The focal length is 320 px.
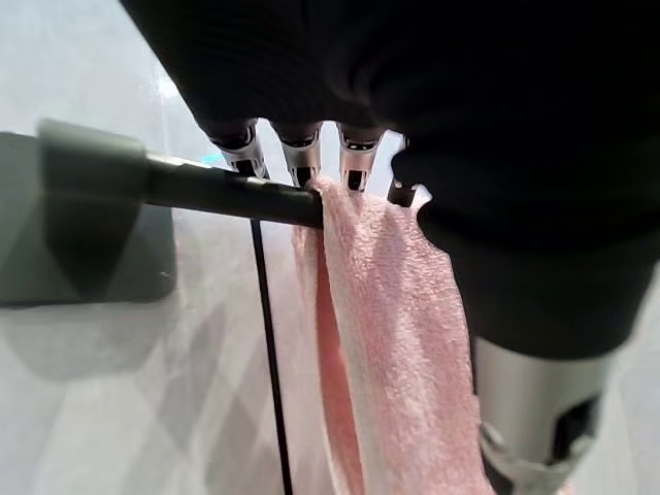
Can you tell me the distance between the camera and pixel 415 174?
0.063 meters

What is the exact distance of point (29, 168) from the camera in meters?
0.137

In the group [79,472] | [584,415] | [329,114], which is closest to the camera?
[584,415]

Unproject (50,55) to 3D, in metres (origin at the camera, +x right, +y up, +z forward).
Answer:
(-0.137, 0.101, 0.152)

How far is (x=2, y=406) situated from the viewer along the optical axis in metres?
0.119

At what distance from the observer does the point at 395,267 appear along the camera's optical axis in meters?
0.180

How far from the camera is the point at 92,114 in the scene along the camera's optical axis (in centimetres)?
15.8

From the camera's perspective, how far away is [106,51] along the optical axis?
0.169 m

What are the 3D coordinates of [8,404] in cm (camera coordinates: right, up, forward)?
(-12.3, -5.2, 12.0)

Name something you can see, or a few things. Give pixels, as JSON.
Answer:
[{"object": "dark rail", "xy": [222, 192]}]

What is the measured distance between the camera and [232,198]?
0.128 meters

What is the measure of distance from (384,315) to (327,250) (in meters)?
0.047

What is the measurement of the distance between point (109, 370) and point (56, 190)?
83 millimetres

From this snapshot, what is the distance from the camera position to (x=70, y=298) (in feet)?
0.454

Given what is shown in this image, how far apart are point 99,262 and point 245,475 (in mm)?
127

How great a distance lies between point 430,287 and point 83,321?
0.169 metres

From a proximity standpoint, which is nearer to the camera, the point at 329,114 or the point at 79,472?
the point at 329,114

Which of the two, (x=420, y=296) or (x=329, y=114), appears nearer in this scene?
(x=329, y=114)
